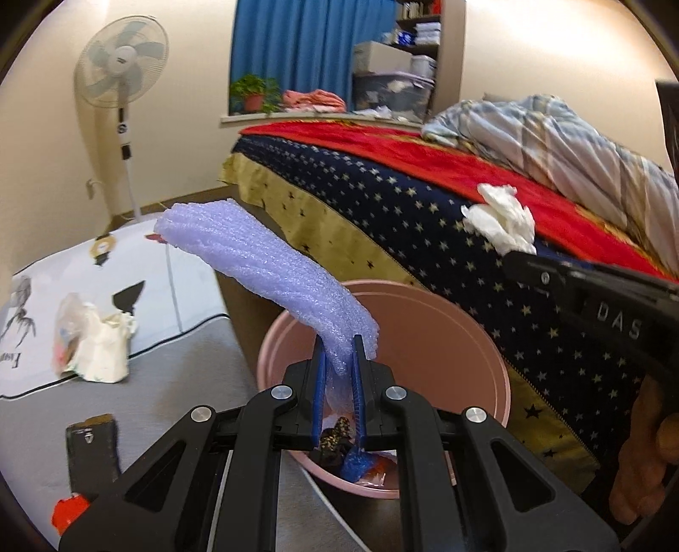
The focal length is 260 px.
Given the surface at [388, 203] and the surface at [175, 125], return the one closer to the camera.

the surface at [388, 203]

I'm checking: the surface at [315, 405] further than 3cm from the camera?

yes

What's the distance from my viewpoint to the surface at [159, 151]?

103.1cm

